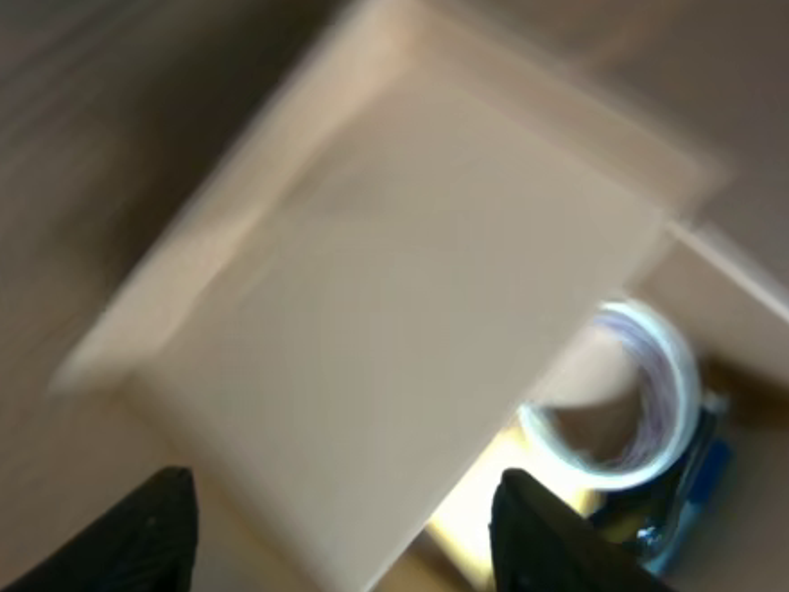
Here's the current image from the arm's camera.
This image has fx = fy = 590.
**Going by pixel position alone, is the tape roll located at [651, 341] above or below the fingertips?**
Above.

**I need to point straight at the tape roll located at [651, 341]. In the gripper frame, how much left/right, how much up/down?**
Right: 15.6cm, down: 7.8cm.

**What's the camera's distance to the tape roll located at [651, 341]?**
Around 29.0cm.

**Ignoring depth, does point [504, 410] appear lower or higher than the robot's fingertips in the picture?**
Higher.

